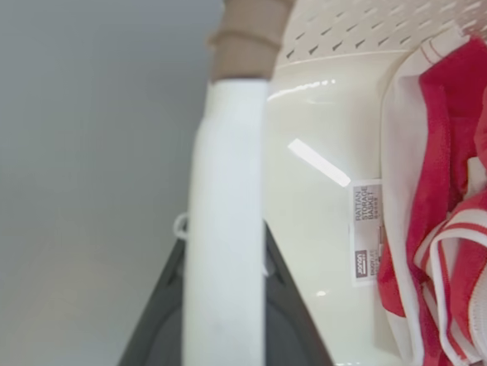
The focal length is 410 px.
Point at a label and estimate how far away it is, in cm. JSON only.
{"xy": [365, 190], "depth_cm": 19.4}
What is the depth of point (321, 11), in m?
0.15
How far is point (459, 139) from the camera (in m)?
0.18
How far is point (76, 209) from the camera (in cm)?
20.1
